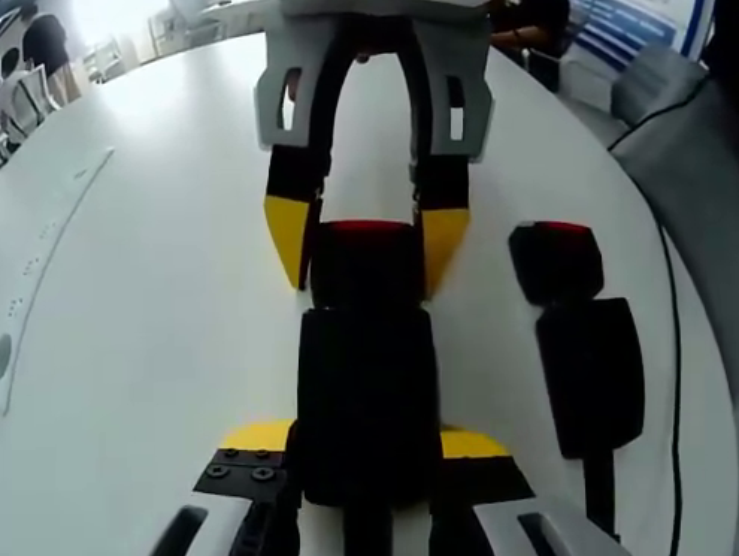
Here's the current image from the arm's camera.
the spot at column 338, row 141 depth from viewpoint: 24.9 cm.
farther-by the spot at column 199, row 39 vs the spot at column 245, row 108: 116.5 cm.
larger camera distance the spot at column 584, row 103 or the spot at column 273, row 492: The spot at column 584, row 103.
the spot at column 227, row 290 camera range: 16.9 cm.
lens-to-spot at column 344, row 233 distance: 14.4 cm.
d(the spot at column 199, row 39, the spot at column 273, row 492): 244.2 cm.
